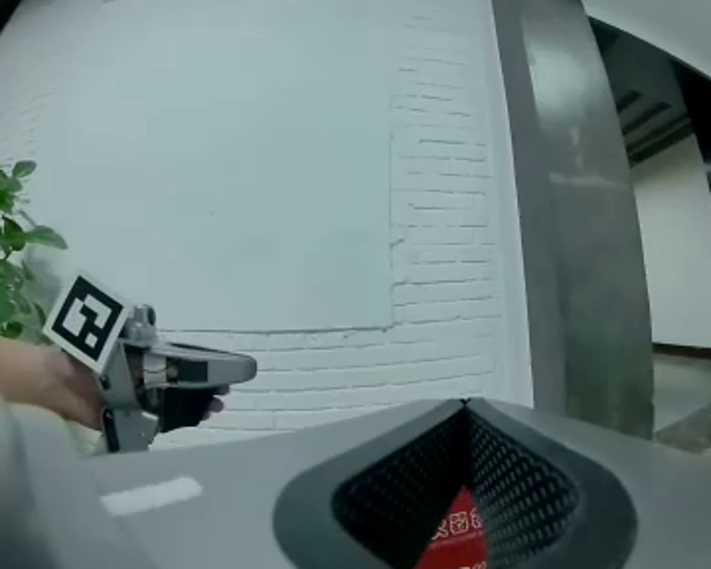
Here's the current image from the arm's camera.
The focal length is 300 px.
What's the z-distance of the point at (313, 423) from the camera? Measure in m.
0.955 m
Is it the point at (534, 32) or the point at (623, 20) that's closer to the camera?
the point at (534, 32)
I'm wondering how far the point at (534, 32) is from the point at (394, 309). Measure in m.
1.139 m
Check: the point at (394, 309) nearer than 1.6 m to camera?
yes
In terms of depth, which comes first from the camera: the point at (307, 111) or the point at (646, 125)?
the point at (307, 111)
